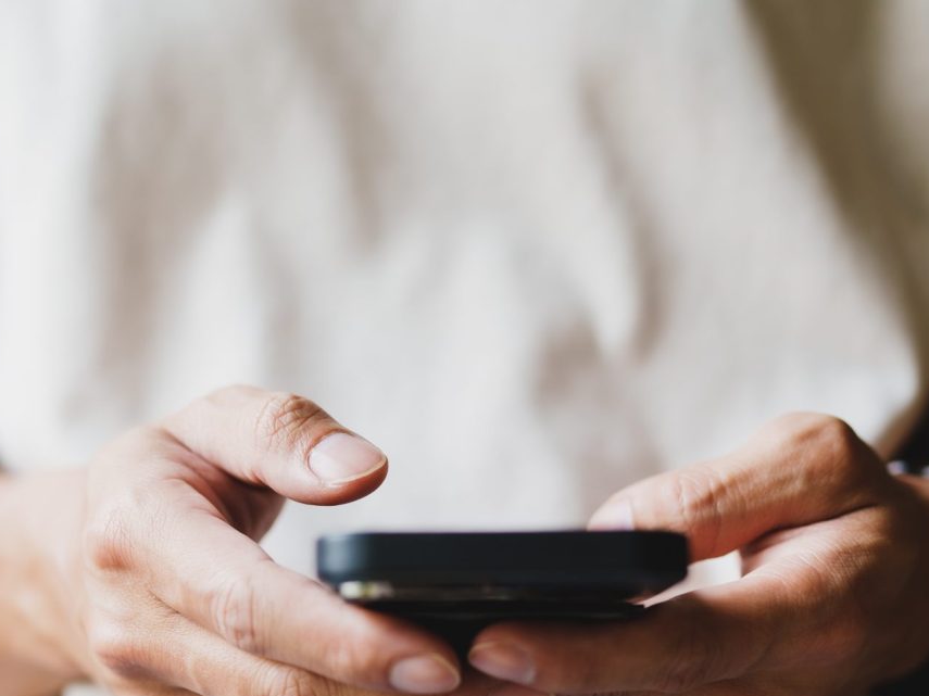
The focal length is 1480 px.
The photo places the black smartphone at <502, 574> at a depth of 27.6 centimetres.
